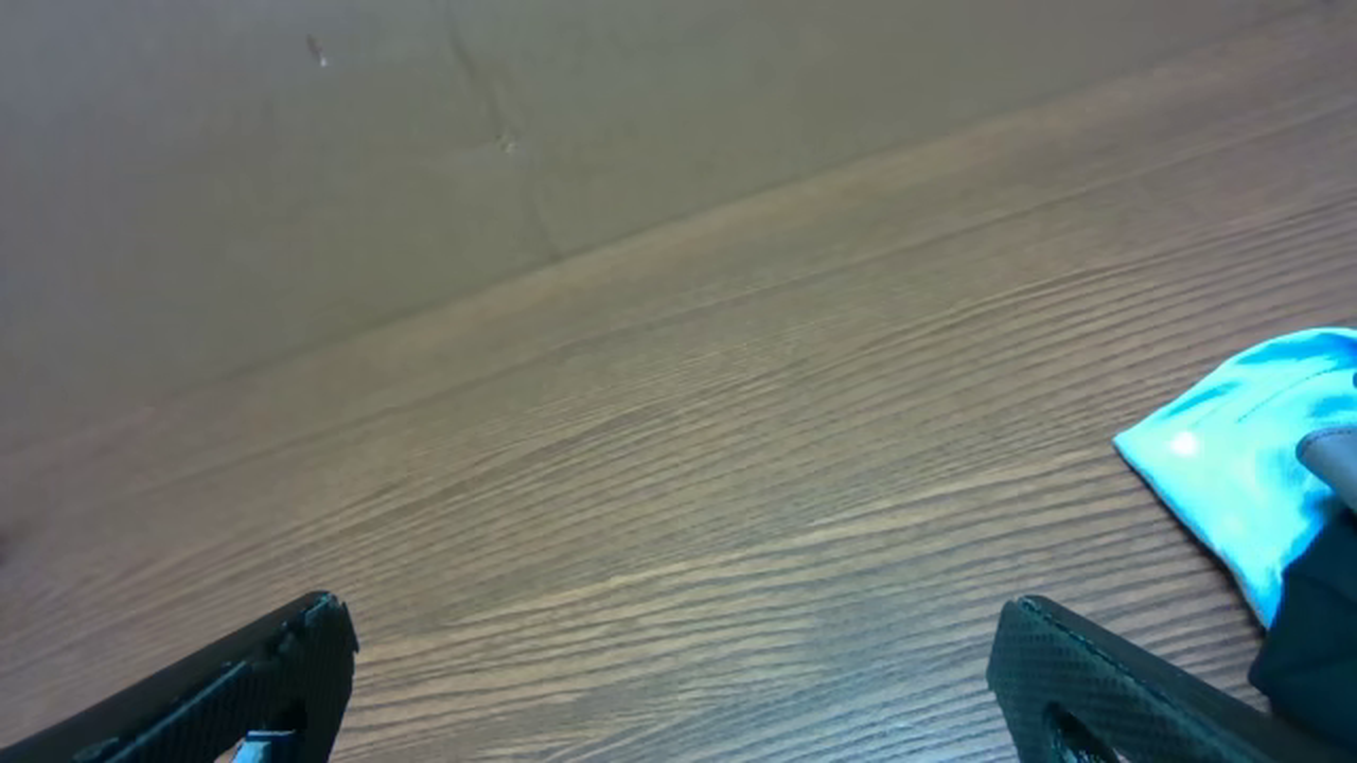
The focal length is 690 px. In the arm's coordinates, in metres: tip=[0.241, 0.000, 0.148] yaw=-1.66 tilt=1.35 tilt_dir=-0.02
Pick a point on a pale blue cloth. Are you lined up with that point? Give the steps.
Pale blue cloth: at (1252, 458)
Going straight down, the gripper lands: below the image
Gap right in the image ≈ 0.171 m
Gap up in the image ≈ 0.124 m
Image right, in the arm's axes = (cos(yaw), sin(yaw)) = (cos(-1.66), sin(-1.66)) = (-0.089, -0.996)
Image up, in the arm's axes = (-sin(yaw), cos(yaw)) = (0.996, -0.089)
Move = gap right · image right + gap up · image up = 0.171 · (-0.089, -0.996) + 0.124 · (0.996, -0.089) = (0.108, -0.181) m
Target = tip + move = (0.241, 0.000) + (0.108, -0.181) = (0.349, -0.181) m
Length of the move = √(0.108² + (-0.181)²) = 0.211 m
Lined up (within 0.02 m)? 0.211 ≥ 0.02, so no
